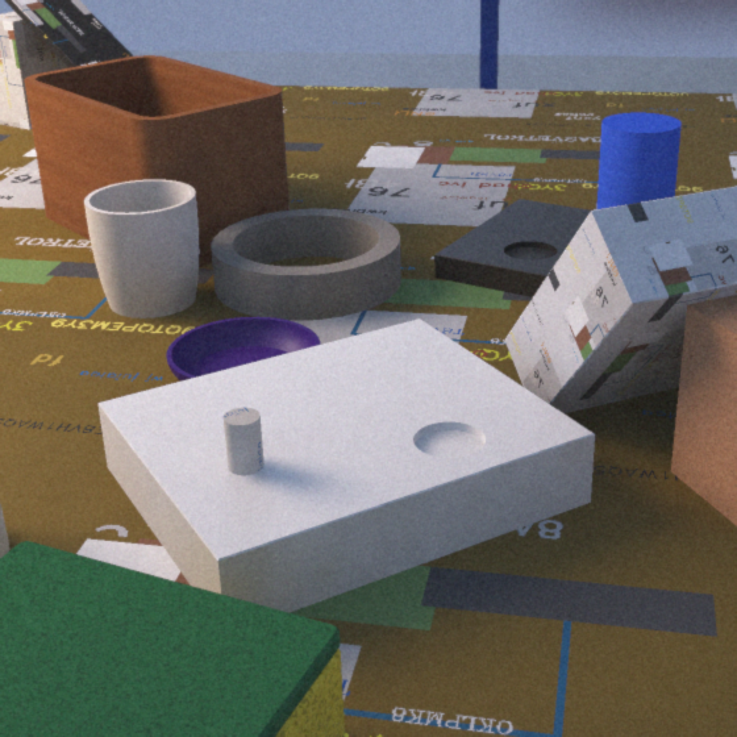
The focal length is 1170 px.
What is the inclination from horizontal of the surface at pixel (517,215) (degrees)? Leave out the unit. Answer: 0
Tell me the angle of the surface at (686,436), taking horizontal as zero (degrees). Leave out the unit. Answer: 90
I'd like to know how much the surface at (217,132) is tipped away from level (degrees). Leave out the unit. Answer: 90
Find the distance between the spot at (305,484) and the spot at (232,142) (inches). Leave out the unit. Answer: 11.7
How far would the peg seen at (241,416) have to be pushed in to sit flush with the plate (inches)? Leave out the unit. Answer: 0.8
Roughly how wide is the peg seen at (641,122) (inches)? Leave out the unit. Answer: 1.6
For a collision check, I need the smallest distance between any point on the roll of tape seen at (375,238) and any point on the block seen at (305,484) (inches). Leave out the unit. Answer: 3.0
